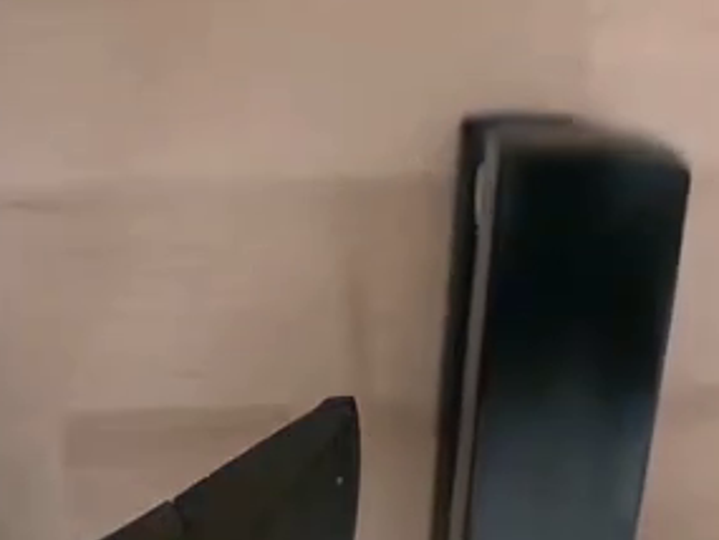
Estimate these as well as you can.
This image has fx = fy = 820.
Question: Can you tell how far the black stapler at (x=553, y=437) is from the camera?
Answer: Approximately 119 mm

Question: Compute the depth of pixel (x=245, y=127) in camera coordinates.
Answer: Approximately 173 mm

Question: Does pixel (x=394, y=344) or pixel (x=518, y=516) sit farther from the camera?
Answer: Pixel (x=394, y=344)

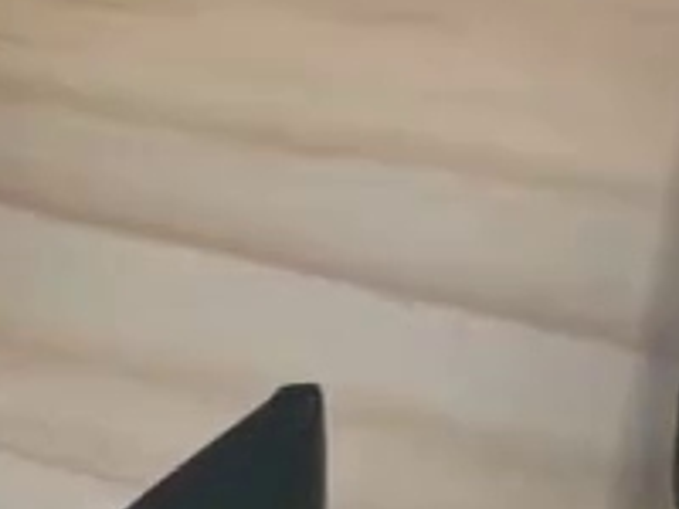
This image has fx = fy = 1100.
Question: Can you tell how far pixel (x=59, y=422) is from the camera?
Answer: Approximately 260 mm

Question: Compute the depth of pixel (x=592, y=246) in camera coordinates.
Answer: Approximately 231 mm

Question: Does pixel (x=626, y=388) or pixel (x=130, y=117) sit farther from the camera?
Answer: Pixel (x=130, y=117)

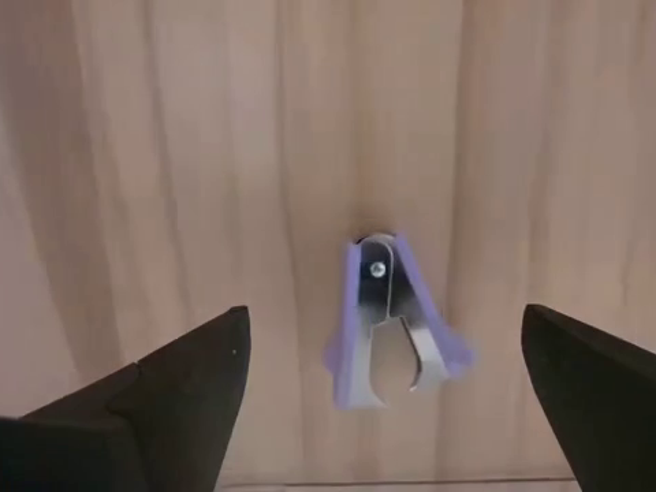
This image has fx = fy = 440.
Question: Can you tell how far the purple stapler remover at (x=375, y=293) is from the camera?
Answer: Approximately 139 mm

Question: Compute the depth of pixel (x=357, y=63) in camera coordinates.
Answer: Approximately 137 mm

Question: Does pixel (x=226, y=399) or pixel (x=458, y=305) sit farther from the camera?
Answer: Pixel (x=458, y=305)

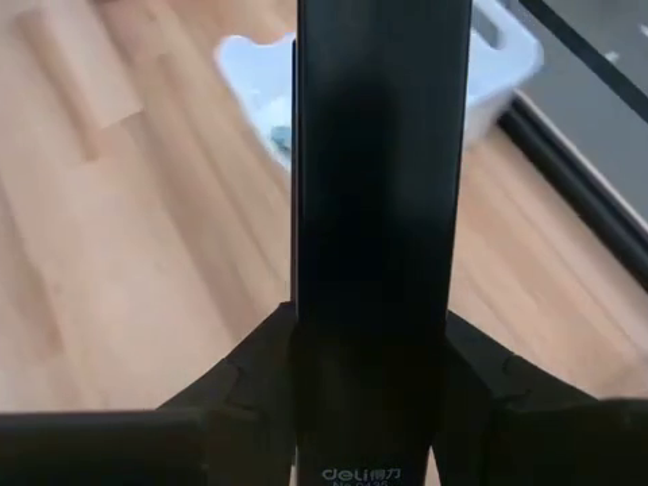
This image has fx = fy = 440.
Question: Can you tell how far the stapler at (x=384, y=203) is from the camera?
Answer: Approximately 75 mm

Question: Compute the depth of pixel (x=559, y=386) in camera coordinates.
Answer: Approximately 65 mm

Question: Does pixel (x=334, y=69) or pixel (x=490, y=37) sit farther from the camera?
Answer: Pixel (x=490, y=37)

